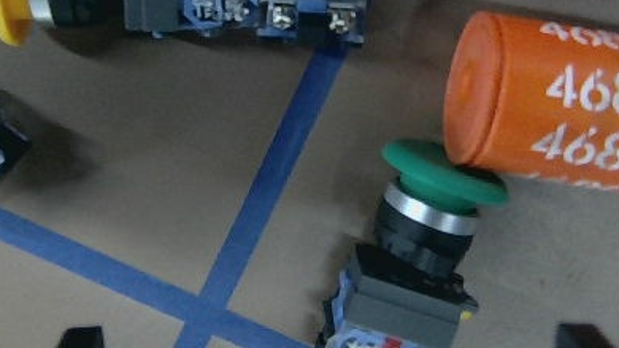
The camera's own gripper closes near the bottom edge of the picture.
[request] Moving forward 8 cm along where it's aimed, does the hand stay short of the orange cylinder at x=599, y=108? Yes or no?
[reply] No.
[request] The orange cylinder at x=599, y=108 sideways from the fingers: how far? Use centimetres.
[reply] 7.2 right
